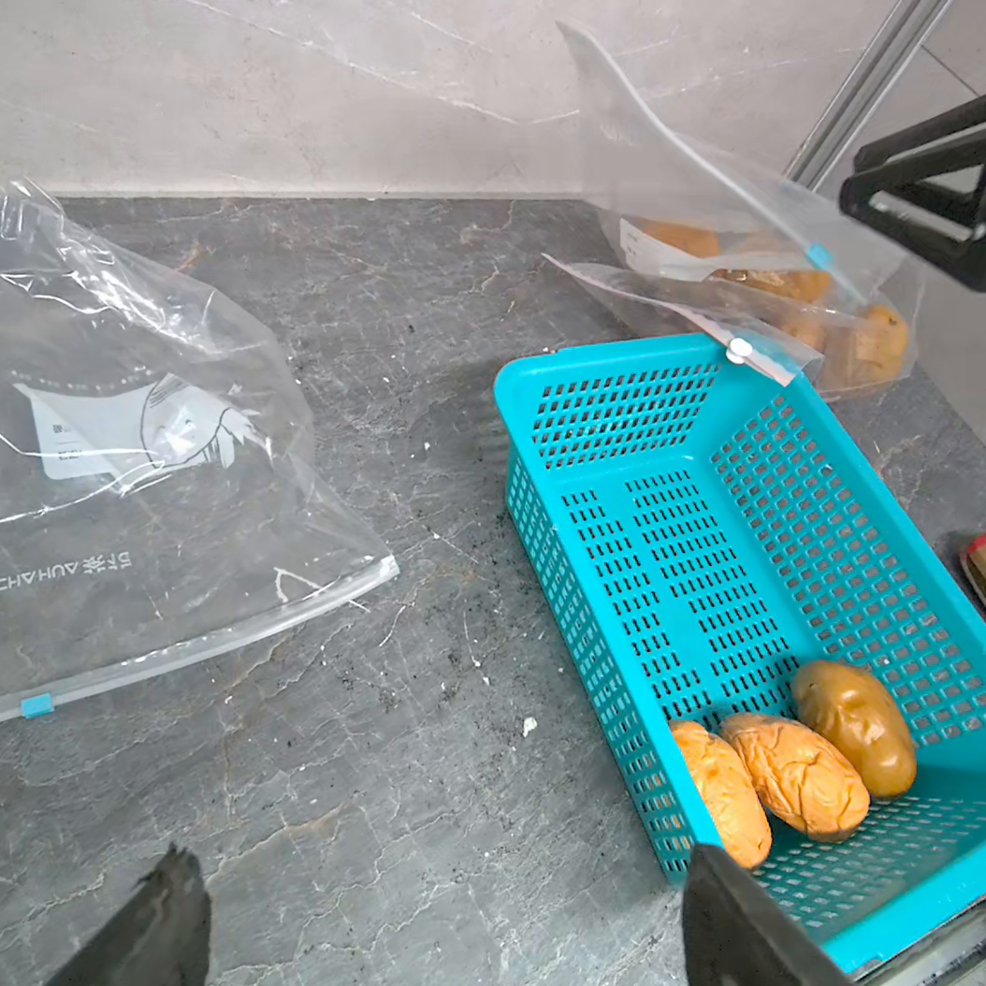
The potato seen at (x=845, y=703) is the destination. Which way should the bag seen at (x=146, y=535) be pushed: left or right?

Right.

For reaching the potato, does the bag seen at (x=146, y=535) go up or down in the picture?

Down.

